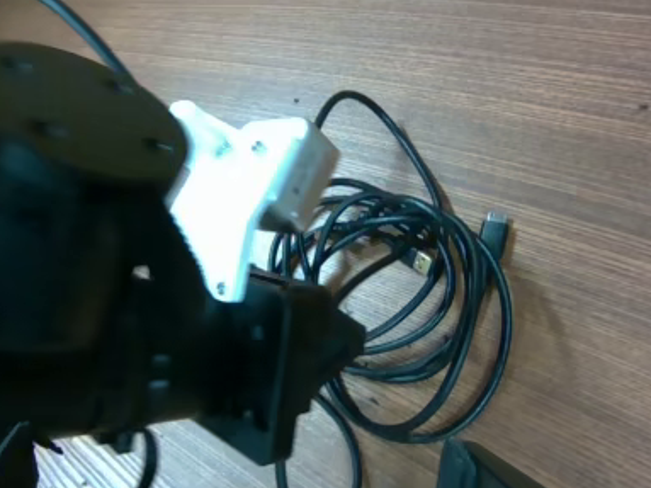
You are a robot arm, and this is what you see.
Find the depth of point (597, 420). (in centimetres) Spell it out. thirty-one centimetres
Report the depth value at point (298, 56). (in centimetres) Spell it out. forty-six centimetres
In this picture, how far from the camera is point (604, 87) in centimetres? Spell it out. thirty-six centimetres
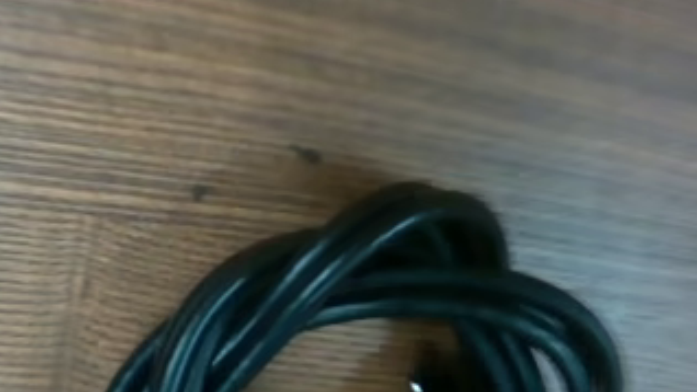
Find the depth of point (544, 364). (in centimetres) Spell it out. eighteen centimetres
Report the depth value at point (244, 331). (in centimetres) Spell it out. fourteen centimetres
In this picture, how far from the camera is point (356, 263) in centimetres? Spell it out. fourteen centimetres
